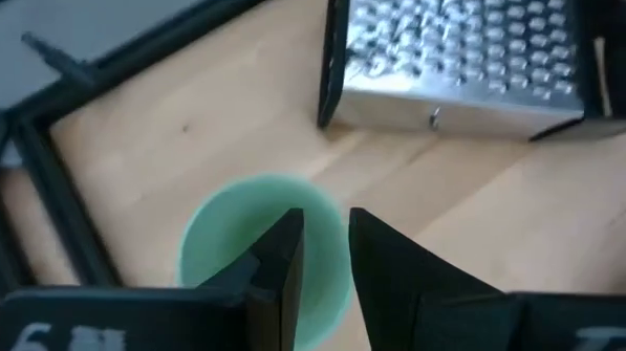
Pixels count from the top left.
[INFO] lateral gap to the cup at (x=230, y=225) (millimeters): left by 43
